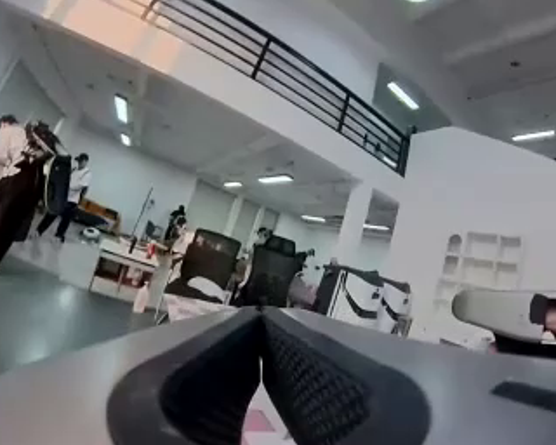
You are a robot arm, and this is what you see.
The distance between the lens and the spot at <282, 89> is 3.29 meters.
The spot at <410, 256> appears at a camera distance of 3.80 meters.
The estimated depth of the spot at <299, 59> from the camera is 3.27 meters.
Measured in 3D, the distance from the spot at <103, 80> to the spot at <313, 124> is 3.50 meters.
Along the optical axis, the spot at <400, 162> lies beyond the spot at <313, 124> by 1.14 meters.
